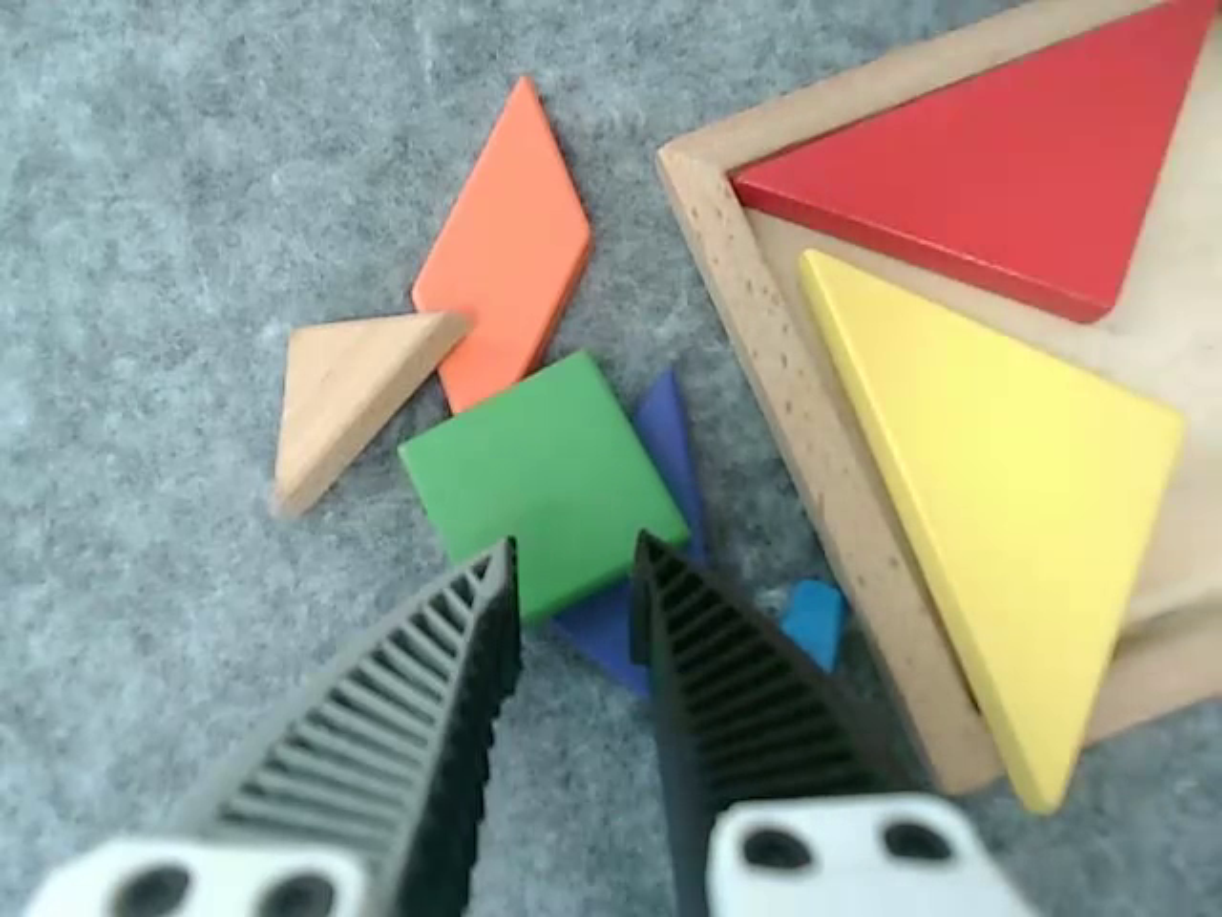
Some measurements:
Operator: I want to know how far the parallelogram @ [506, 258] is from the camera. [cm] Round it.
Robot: 16 cm
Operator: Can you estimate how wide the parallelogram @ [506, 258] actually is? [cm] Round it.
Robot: 3 cm
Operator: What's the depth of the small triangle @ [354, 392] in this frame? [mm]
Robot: 153 mm
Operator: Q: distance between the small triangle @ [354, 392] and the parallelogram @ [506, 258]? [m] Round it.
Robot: 0.04 m
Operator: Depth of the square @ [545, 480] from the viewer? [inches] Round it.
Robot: 5 in
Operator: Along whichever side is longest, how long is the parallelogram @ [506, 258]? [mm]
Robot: 50 mm
